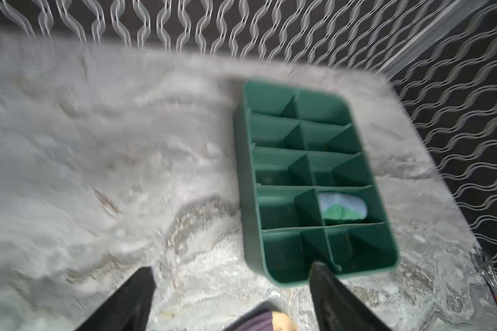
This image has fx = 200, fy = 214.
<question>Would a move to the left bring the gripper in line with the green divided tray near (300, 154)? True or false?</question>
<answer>false</answer>
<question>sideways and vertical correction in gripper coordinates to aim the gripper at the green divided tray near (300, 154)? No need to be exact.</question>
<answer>right: 12 cm; down: 5 cm</answer>
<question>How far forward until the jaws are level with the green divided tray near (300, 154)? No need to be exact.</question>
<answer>27 cm</answer>
